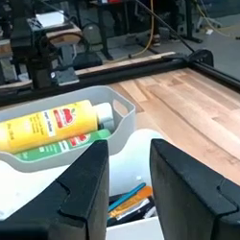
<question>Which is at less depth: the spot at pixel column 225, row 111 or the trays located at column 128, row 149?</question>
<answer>It's the trays located at column 128, row 149.</answer>
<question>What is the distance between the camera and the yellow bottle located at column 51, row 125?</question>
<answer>Approximately 40.3 centimetres.</answer>
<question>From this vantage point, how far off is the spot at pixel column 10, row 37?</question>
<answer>63.5 centimetres.</answer>
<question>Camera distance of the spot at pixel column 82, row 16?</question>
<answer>I'd say 411.8 centimetres.</answer>
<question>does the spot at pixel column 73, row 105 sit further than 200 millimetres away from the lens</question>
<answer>Yep.</answer>
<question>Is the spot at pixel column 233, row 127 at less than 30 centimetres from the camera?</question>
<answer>Nope.</answer>
